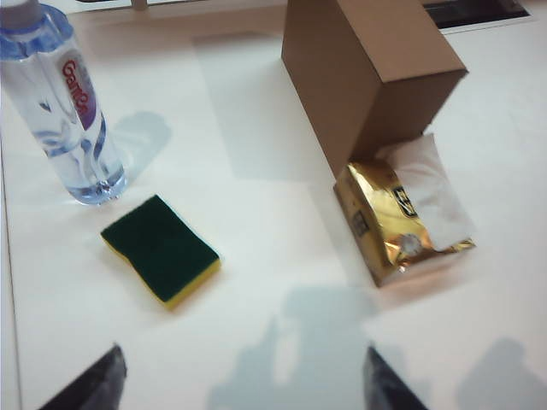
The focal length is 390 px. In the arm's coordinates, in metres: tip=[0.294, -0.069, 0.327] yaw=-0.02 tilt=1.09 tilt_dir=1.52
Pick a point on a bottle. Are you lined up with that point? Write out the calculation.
Bottle: pixel (61, 102)
Spot straight below the gripper: below the picture
Error right in the picture: about -0.157 m
Error up in the picture: about 0.210 m
Picture right, in the arm's axes = (cos(yaw), sin(yaw)) = (cos(-0.02), sin(-0.02)) = (1.000, -0.020)
Picture up, in the arm's axes = (-sin(yaw), cos(yaw)) = (0.020, 1.000)
Move = error right * picture right + error up * picture up = -0.157 * (1.000, -0.020) + 0.210 * (0.020, 1.000) = (-0.153, 0.213) m
New position = tip + move = (0.294, -0.069) + (-0.153, 0.213) = (0.141, 0.144) m
Distance to move = sqrt((-0.153)^2 + 0.213^2) = 0.262 m
Lined up (within 0.02 m)? 0.262 >= 0.02, so no
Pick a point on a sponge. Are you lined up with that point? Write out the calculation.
Sponge: pixel (161, 249)
Spot straight below the gripper: below the picture
Error right in the picture: about -0.093 m
Error up in the picture: about 0.155 m
Picture right, in the arm's axes = (cos(yaw), sin(yaw)) = (cos(-0.02), sin(-0.02)) = (1.000, -0.020)
Picture up, in the arm's axes = (-sin(yaw), cos(yaw)) = (0.020, 1.000)
Move = error right * picture right + error up * picture up = -0.093 * (1.000, -0.020) + 0.155 * (0.020, 1.000) = (-0.090, 0.157) m
New position = tip + move = (0.294, -0.069) + (-0.090, 0.157) = (0.204, 0.088) m
Distance to move = sqrt((-0.090)^2 + 0.157^2) = 0.181 m
Lined up (within 0.02 m)? 0.181 >= 0.02, so no
